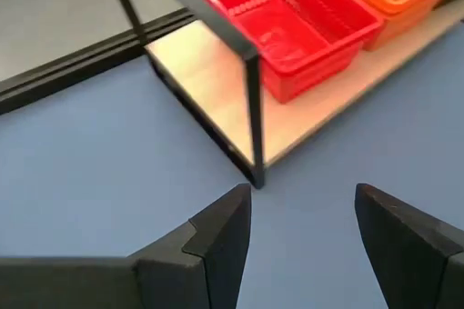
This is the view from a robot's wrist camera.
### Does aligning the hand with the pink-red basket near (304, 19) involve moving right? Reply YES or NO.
YES

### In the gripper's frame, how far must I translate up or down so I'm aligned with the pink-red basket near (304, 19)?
79 mm up

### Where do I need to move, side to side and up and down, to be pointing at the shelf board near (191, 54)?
101 mm to the left, then 43 mm up

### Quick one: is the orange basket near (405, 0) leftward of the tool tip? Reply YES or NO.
NO

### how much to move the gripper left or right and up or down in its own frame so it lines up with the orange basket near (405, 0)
107 mm to the right, then 91 mm up

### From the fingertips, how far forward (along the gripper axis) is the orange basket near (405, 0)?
194 mm

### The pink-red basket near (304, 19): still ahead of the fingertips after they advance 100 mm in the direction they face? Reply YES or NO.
YES

